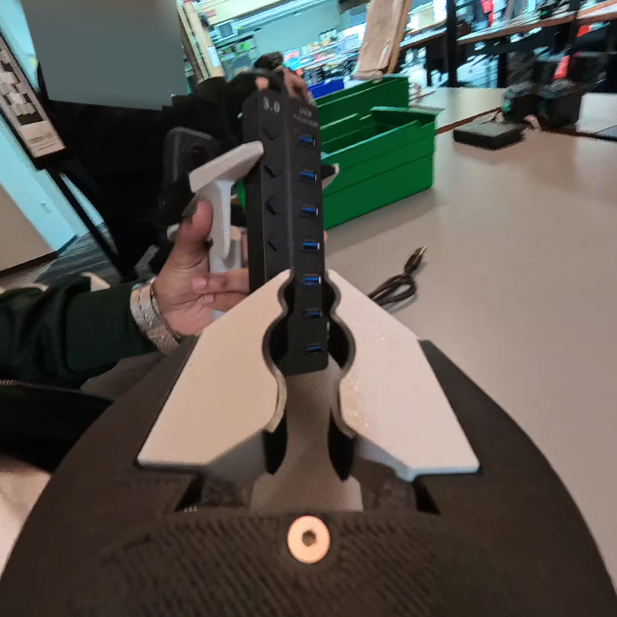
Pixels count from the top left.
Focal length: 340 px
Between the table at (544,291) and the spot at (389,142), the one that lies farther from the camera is the spot at (389,142).
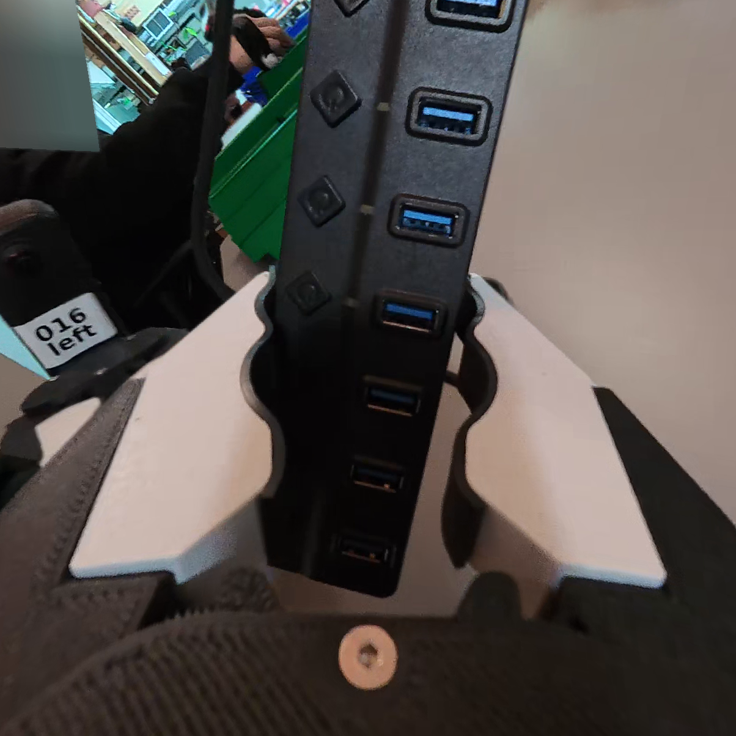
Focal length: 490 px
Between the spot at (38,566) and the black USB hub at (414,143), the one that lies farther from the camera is the black USB hub at (414,143).
